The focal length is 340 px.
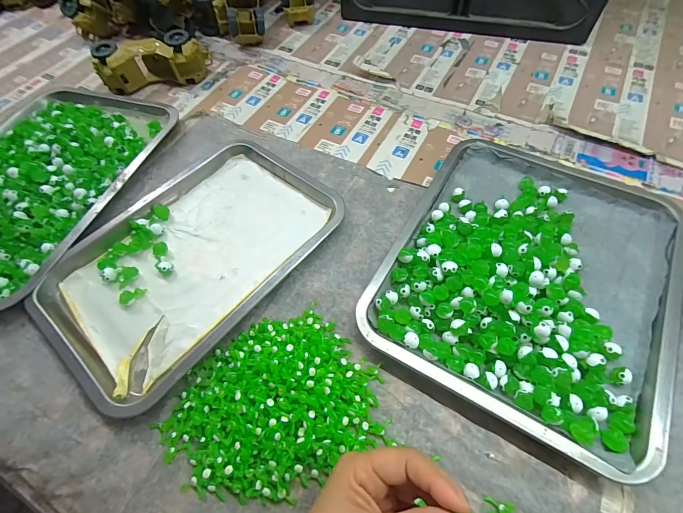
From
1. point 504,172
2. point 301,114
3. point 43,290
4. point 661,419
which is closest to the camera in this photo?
point 661,419

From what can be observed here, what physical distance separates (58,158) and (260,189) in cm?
28.4

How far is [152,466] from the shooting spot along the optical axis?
0.927 feet

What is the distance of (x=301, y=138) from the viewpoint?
487mm

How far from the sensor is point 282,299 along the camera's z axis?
357mm

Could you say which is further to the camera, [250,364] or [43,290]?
[43,290]

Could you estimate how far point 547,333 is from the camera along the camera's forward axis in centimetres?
29.0

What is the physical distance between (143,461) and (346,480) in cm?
19.3

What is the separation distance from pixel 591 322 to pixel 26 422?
527mm

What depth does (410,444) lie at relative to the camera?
0.934 feet

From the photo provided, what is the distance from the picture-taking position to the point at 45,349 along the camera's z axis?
33.6 cm

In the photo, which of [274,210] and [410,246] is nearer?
[410,246]

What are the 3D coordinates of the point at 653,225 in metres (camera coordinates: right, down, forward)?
(0.347, -0.034, 0.376)

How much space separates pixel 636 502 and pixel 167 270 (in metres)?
0.46

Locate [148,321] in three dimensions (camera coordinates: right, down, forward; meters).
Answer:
(-0.200, 0.067, 0.349)

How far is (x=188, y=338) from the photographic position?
338 millimetres

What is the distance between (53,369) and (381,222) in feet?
1.20

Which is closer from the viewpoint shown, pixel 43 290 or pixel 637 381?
pixel 637 381

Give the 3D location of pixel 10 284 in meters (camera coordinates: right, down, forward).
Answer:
(-0.358, 0.031, 0.365)

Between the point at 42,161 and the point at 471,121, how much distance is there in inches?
23.38

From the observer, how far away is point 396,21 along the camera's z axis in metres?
0.63

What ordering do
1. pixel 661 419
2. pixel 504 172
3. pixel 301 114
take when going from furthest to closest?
pixel 301 114 > pixel 504 172 > pixel 661 419

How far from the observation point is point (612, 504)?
10.15 inches
